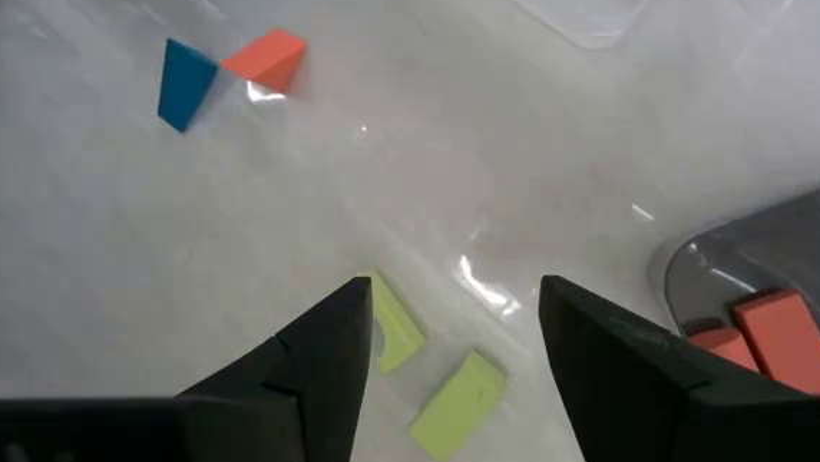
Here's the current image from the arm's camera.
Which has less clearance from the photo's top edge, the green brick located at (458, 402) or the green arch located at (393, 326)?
the green arch
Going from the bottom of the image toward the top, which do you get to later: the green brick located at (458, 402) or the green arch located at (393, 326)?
the green arch
